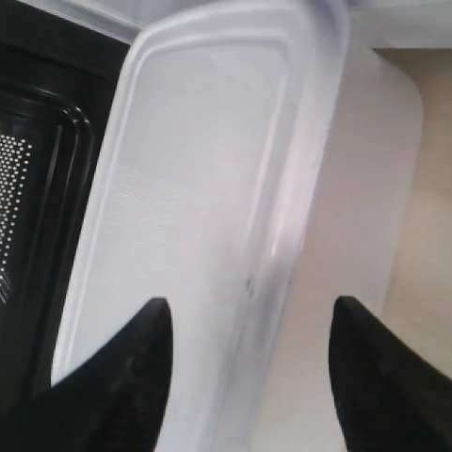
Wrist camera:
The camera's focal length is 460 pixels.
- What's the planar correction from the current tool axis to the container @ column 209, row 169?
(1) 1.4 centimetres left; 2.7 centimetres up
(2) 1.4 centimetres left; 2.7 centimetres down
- (1) 1.4 centimetres left; 2.7 centimetres up
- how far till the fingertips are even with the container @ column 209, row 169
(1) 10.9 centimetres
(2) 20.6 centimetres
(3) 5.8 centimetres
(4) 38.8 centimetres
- (3) 5.8 centimetres
